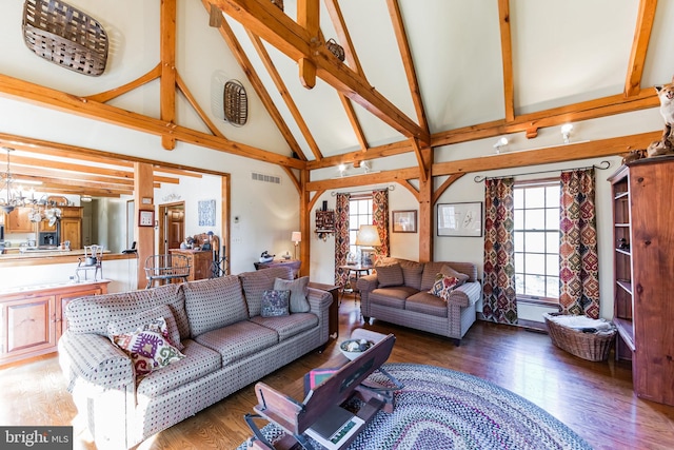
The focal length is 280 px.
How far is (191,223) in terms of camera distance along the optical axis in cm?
670

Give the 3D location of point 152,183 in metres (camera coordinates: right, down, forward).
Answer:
(-2.78, -0.62, 4.20)

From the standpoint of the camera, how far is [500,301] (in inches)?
165

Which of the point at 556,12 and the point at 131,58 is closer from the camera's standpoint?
the point at 556,12

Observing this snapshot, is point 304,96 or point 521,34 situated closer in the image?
point 521,34

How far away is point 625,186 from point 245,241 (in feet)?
18.5

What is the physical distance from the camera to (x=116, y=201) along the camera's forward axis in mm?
9172

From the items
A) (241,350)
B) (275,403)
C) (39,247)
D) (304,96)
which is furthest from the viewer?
(39,247)

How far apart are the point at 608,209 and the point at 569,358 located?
1959mm

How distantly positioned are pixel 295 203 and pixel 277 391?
209 inches

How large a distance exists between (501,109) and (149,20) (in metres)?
5.24

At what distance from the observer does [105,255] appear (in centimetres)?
409

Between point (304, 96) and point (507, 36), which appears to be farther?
point (304, 96)

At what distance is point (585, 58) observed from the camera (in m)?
3.34

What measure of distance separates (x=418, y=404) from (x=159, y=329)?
7.12 feet

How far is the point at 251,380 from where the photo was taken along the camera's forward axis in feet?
8.21

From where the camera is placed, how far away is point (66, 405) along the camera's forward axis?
228cm

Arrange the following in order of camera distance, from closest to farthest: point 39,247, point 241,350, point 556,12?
point 241,350, point 556,12, point 39,247

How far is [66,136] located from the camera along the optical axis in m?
3.42

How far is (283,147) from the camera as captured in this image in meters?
6.28

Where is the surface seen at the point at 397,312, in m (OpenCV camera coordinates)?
(0.85, 1.23, 3.94)

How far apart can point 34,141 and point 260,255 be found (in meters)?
3.59

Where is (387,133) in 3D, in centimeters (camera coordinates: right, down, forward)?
(94, -173, 527)
